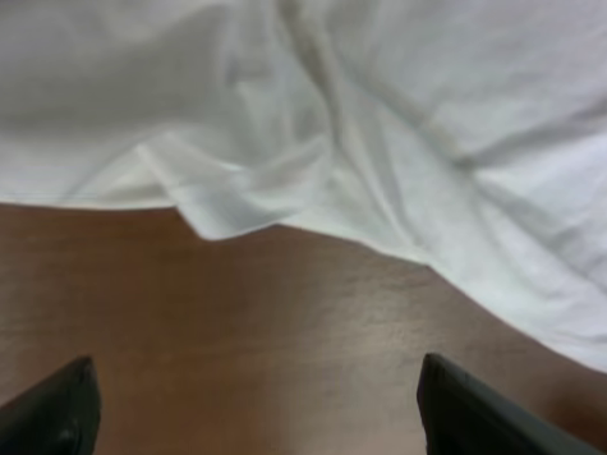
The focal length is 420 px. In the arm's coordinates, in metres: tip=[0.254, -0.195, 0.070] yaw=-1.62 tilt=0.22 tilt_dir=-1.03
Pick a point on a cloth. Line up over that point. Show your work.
Cloth: pixel (437, 129)
Going straight down, the gripper lands at: (223, 247)
Gap right in the picture ≈ 0.090 m
Gap up in the picture ≈ 0.047 m
Picture right, in the arm's axes = (cos(yaw), sin(yaw)) = (cos(-1.62), sin(-1.62)) = (-0.049, -0.999)
Picture up, in the arm's axes = (-sin(yaw), cos(yaw)) = (0.999, -0.049)
Move = gap right * picture right + gap up * picture up = 0.090 * (-0.049, -0.999) + 0.047 * (0.999, -0.049) = (0.043, -0.092) m
New position = tip + move = (0.254, -0.195) + (0.043, -0.092) = (0.297, -0.287) m
Distance to move = sqrt(0.043^2 + (-0.092)^2) = 0.102 m
Lined up before the move (within 0.02 m)? 0.102 >= 0.02, so no
